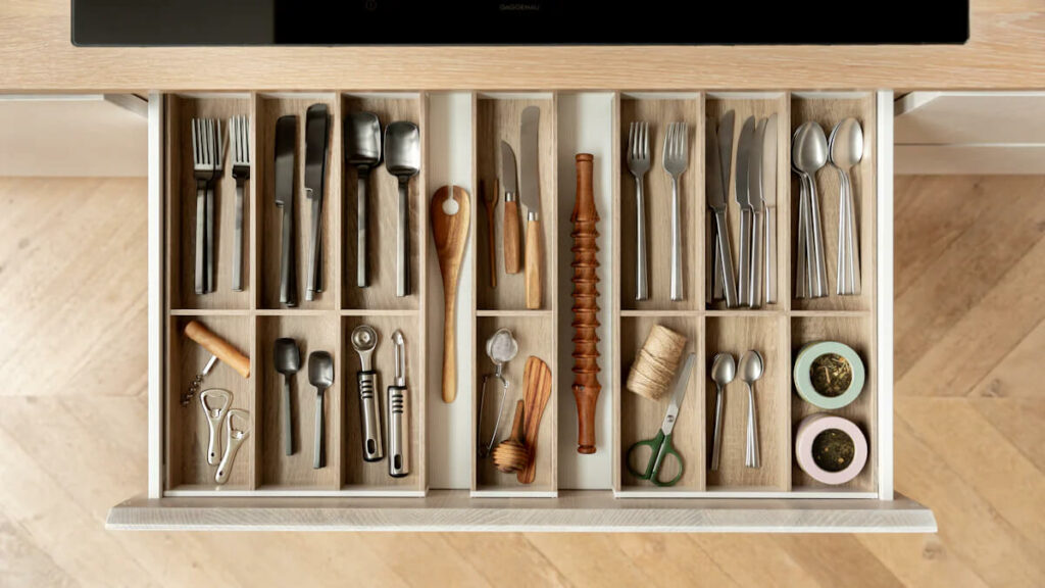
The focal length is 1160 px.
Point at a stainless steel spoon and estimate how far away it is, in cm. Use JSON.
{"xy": [846, 208], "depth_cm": 128.7}
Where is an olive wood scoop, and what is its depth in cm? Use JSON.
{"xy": [449, 270], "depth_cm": 130.1}
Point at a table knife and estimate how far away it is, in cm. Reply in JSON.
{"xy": [530, 202], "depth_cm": 130.2}
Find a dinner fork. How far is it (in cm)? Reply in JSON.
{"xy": [677, 170], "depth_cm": 129.8}
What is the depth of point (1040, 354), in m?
1.54
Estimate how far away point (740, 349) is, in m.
1.31
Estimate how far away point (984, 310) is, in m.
1.55
